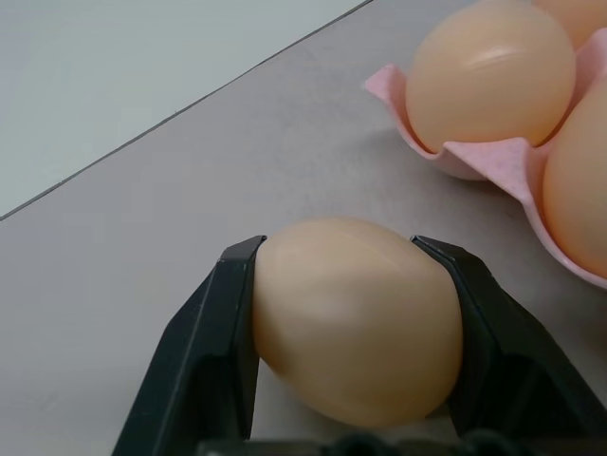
- is the loose egg near x=357, y=317 closer than 11 cm to the camera
Reply YES or NO.
= YES
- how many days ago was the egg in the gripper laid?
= can't tell from a photo
- How much distance separates the camera from the point at x=409, y=367 in cm? Roughly is fine. Leave out the unit.
= 7
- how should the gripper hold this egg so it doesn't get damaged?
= use a light, even squeeze and move slowly, since the shell could crack.
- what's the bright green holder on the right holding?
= the holder is actually pink, not green, and it has eggs in it.
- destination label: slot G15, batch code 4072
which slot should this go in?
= slot G15
